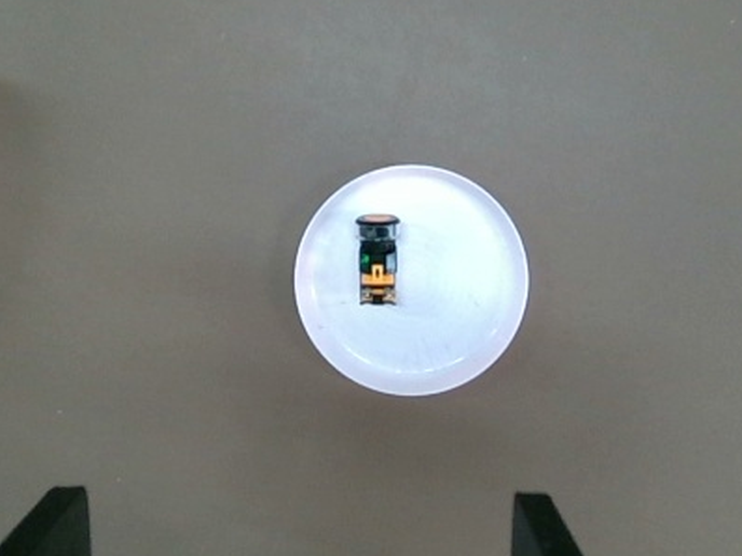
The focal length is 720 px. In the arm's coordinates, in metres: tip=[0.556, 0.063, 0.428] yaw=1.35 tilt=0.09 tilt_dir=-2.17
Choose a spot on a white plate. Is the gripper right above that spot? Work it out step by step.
White plate: pixel (455, 318)
Where the gripper would land: (377, 281)
Error right in the image ~ 0.062 m
Error up in the image ~ -0.035 m
Image right, in the arm's axes = (cos(yaw), sin(yaw)) = (cos(1.35), sin(1.35)) = (0.219, 0.976)
Image up, in the arm's axes = (-sin(yaw), cos(yaw)) = (-0.976, 0.219)
Move = error right * image right + error up * image up = 0.062 * (0.219, 0.976) + (-0.035) * (-0.976, 0.219) = (0.048, 0.053) m
Target = tip + move = (0.556, 0.063) + (0.048, 0.053) = (0.604, 0.116) m
Distance to move = sqrt(0.048**2 + 0.053**2) = 0.072 m
Lined up (within 0.02 m)? 0.072 >= 0.02, so no
